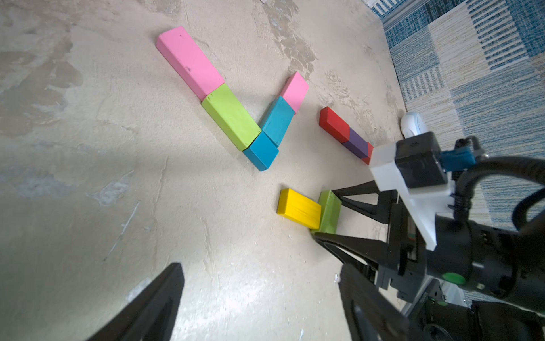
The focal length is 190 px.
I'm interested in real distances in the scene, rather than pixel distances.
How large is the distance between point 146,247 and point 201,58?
0.158 metres

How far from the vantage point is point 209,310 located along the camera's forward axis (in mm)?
154

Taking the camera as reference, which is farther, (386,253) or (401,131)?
(401,131)

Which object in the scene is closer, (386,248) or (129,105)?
(129,105)

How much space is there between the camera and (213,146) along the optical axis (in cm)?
18.5

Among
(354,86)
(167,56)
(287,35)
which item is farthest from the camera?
(354,86)

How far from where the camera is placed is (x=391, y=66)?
593mm

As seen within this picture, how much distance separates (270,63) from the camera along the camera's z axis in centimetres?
25.9

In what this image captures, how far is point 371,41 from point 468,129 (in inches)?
14.21

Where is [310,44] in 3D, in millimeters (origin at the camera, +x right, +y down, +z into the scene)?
(81, -197, 330)

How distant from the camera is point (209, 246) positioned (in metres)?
0.164

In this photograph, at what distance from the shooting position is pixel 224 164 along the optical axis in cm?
18.8

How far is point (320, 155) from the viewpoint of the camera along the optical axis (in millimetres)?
282

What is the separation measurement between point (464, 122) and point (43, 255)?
0.840m

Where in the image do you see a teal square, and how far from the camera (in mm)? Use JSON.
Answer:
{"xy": [261, 151], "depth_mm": 202}

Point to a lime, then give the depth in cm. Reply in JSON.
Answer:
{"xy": [231, 116], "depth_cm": 18.8}

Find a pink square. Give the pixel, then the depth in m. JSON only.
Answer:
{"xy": [295, 91], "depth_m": 0.261}

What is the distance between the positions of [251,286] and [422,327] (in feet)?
1.319

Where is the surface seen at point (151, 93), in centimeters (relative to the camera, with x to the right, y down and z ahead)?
(-9.5, -5.7, 16.2)

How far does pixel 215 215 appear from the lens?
0.172 metres
